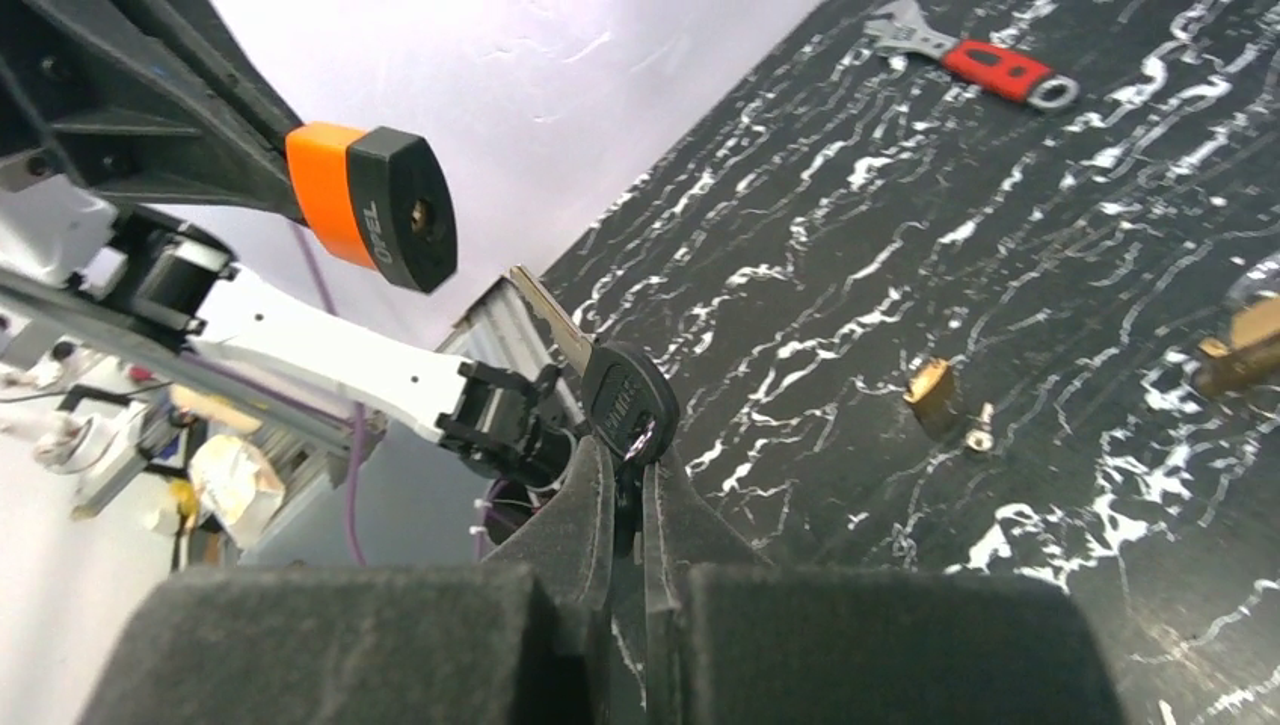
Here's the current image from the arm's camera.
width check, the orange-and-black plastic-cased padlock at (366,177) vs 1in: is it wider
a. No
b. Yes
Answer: b
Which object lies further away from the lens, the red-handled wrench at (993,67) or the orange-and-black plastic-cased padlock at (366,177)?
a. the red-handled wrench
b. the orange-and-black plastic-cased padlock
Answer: a
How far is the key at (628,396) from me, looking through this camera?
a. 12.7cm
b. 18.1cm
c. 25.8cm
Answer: a
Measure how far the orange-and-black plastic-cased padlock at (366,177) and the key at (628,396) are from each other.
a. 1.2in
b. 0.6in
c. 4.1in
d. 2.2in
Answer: c
